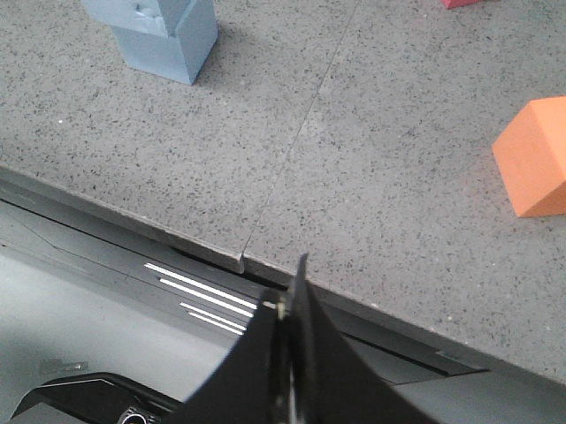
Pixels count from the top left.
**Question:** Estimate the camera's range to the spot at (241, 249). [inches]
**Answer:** Approximately 12.0 in.

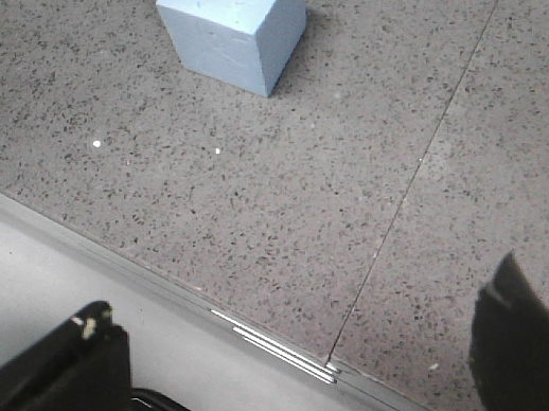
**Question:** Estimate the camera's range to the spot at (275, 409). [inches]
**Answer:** Approximately 42.6 in.

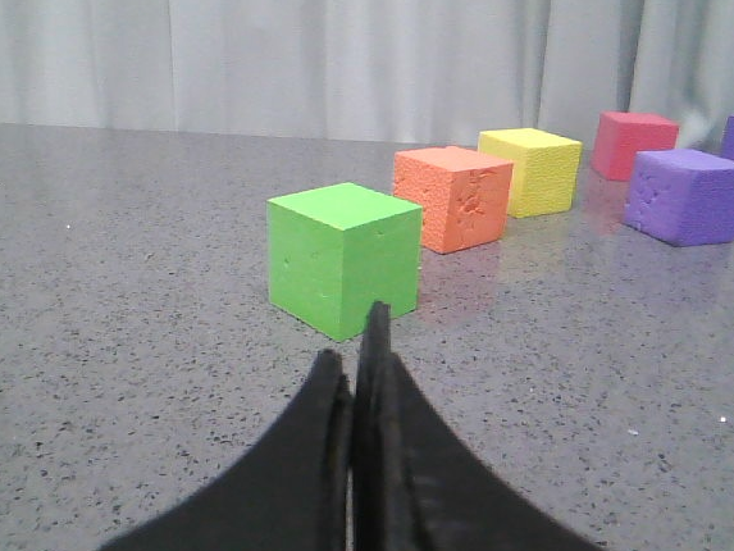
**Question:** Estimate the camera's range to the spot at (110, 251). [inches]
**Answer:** Approximately 16.4 in.

